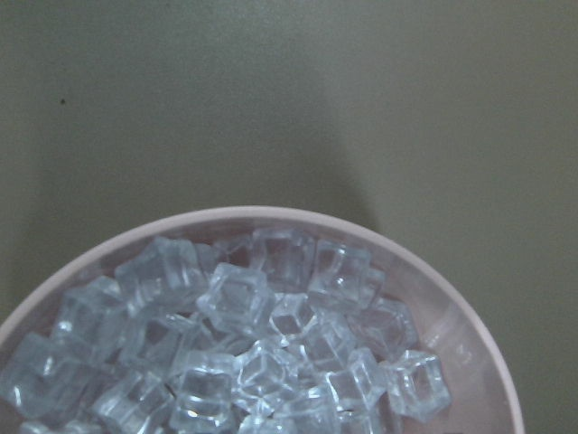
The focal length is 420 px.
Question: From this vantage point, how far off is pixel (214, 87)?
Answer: 22.7 centimetres

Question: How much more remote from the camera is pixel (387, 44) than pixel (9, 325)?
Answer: 10.5 centimetres

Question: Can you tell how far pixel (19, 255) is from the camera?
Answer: 22.3 centimetres

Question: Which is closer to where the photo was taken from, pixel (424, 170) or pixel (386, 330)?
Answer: pixel (386, 330)

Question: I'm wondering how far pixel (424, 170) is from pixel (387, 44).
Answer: 7.4 centimetres

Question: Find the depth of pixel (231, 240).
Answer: 17.3 centimetres

